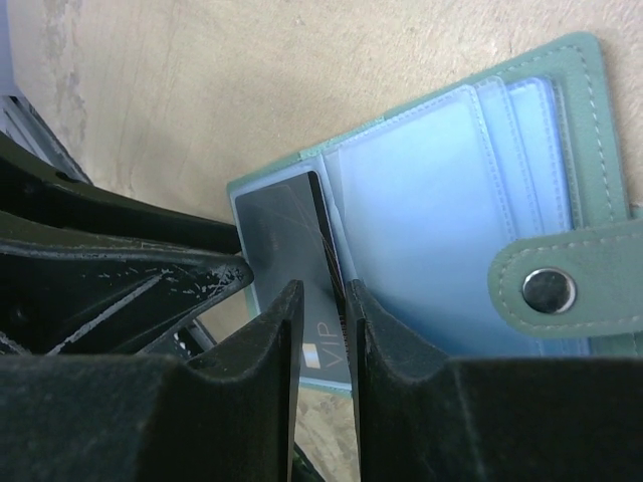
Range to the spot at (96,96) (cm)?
roughly 30.6 centimetres
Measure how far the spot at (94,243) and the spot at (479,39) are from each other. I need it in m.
roughly 0.138 metres
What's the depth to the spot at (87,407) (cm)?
roughly 3.2 centimetres
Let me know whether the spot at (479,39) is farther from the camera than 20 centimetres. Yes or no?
no
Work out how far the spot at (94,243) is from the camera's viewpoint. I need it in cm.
roughly 13.7 centimetres
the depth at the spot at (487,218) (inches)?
roughly 4.3 inches
